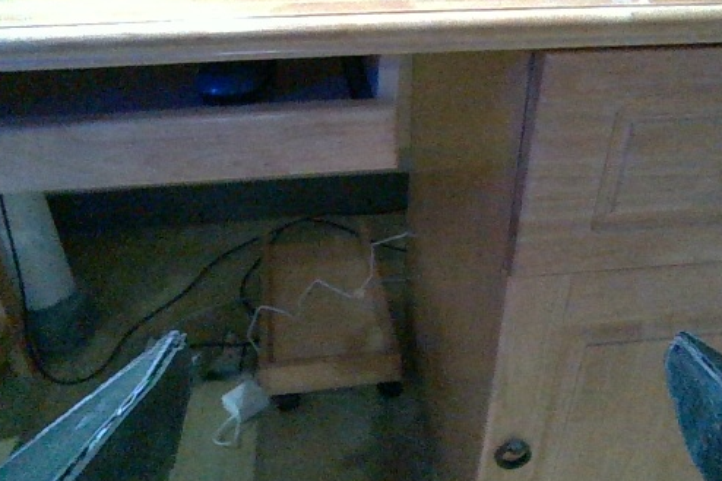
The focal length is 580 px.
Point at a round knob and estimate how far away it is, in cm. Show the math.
Position in the image: (512, 455)
Opposite edges: (494, 453), (531, 453)
Span in the image = 531 − 494 = 37 px
Physical span ≈ 4.2 cm
Depth = focal length × physical span / span in the image = 580 × 4.2 / 37 = 65.8 cm
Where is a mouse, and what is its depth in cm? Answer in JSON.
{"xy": [230, 82], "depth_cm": 39.0}
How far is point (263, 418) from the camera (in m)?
1.052
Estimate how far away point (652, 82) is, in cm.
41.5
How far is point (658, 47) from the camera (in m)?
0.402
